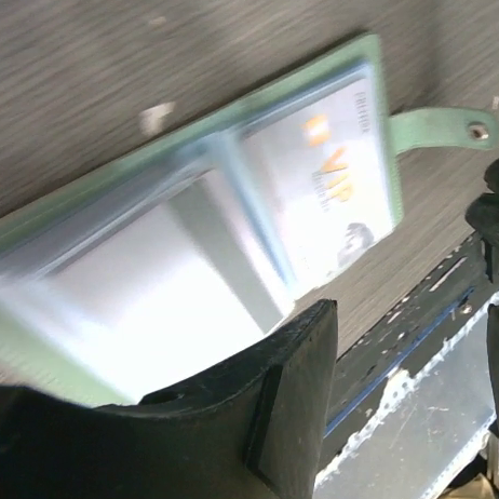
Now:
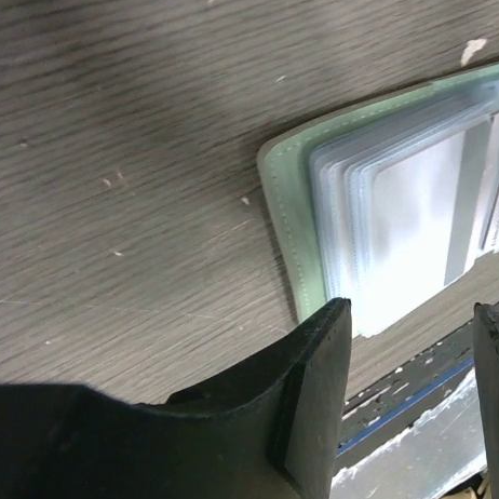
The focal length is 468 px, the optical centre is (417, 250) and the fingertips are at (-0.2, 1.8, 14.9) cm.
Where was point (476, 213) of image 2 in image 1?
[255, 263]
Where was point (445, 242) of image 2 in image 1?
[232, 300]
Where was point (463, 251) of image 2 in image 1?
[266, 300]
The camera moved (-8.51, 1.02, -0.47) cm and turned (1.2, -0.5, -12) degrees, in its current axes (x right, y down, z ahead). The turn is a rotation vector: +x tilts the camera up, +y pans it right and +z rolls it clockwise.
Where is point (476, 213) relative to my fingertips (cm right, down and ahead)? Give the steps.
In image 1: (255, 263)
Lens distortion: small
Corrected for the turn = (255, 263) rotated by (-1.2, 0.5, 12) degrees = (259, 239)
Disparity in x = 259 - 476 = -217 px
Pixels from centre = 259 - 417 = -158 px
Depth = (focal length * move right - pixels from centre * move ahead) / disparity = (468 * (-8.51) - (-158) * (-0.47)) / (-217) = (-3982.68 - 74.26) / (-217) = -4056.94 / (-217) = 18.7 cm
Right of the camera = (x - centre x) * depth / focal length = (476 - 417) * 18.7 / 468 = 2.4 cm
Down from the camera = (y - centre y) * depth / focal length = (213 - 250) * 18.7 / 468 = -1.5 cm
From the fingertips = (right, down, depth) - fingertips = (2.4, -1.5, 18.7) - (-0.2, 1.8, 14.9) = (2.6, -3.3, 3.8) cm
Is that point where the fingertips would close? no
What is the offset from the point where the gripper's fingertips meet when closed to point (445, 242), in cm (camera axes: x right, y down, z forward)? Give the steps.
In image 1: (232, 300)
Lens distortion: small
Corrected for the turn = (232, 300) rotated by (-1.2, 0.5, 12) degrees = (229, 271)
Disparity in x = 229 - 445 = -216 px
Pixels from centre = 229 - 417 = -188 px
Depth = (focal length * move right - pixels from centre * move ahead) / disparity = (468 * (-8.51) - (-188) * (-0.47)) / (-216) = (-3982.68 - 88.36) / (-216) = -4071.04 / (-216) = 18.8 cm
Right of the camera = (x - centre x) * depth / focal length = (445 - 417) * 18.8 / 468 = 1.1 cm
Down from the camera = (y - centre y) * depth / focal length = (242 - 250) * 18.8 / 468 = -0.3 cm
From the fingertips = (right, down, depth) - fingertips = (1.1, -0.3, 18.8) - (-0.2, 1.8, 14.9) = (1.3, -2.1, 3.9) cm
Is that point where the fingertips would close? no
